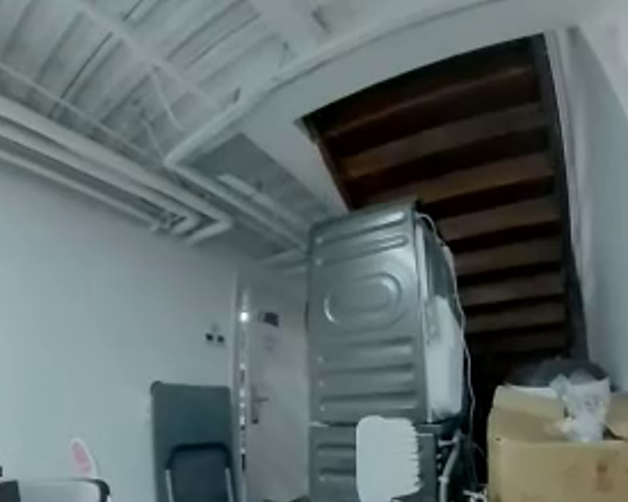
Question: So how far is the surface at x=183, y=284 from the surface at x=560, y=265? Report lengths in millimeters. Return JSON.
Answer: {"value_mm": 2620}

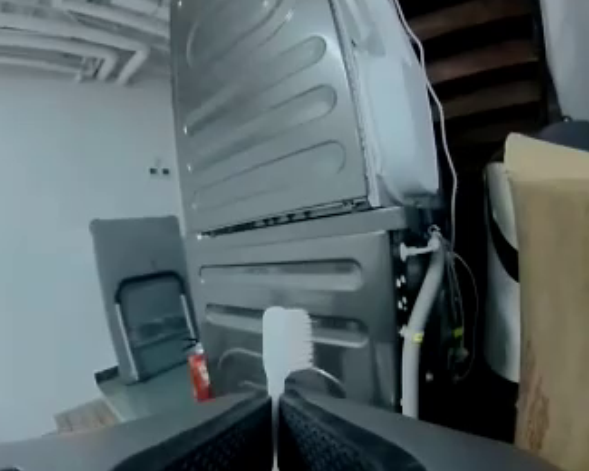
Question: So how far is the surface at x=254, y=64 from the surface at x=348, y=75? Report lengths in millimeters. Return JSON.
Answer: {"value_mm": 198}

